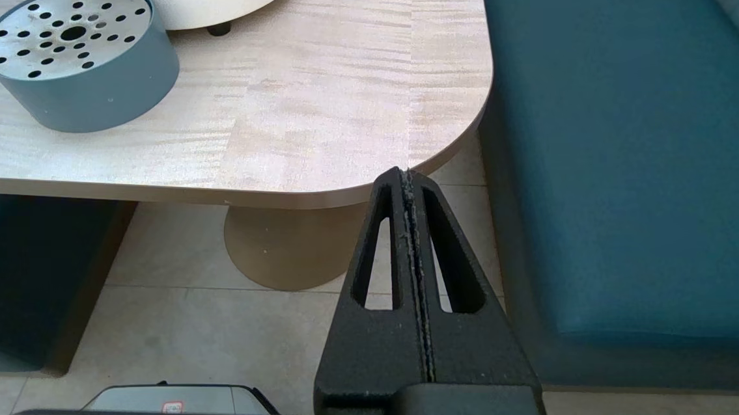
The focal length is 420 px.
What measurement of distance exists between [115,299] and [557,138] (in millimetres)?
1015

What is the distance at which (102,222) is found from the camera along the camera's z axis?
928mm

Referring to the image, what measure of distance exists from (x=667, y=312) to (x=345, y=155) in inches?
19.52

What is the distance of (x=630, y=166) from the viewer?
651mm

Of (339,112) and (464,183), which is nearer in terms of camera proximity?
(339,112)

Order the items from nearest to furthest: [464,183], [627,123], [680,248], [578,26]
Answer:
[680,248], [627,123], [578,26], [464,183]

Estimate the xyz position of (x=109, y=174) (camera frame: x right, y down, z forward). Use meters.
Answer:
(-0.184, -0.023, 0.289)

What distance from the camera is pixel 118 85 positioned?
289mm

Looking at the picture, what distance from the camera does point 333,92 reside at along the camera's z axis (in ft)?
1.074

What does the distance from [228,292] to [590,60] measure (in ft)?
2.991

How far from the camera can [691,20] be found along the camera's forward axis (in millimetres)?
839

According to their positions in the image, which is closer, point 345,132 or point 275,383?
point 345,132

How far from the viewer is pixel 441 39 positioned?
0.362 metres

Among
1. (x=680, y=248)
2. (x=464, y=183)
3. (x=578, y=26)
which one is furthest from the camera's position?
(x=464, y=183)

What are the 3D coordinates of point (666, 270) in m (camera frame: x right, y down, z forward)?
(0.397, 0.085, 0.558)

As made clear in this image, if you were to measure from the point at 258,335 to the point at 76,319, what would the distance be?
39.1 centimetres

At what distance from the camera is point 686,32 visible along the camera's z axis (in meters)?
0.821

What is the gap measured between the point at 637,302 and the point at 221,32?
582mm

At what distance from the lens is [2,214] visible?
667 millimetres

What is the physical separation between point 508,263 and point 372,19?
54.7cm

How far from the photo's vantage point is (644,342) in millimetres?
545

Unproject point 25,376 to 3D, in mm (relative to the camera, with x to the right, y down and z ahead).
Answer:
(-755, 370, 893)

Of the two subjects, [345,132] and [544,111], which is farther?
[544,111]
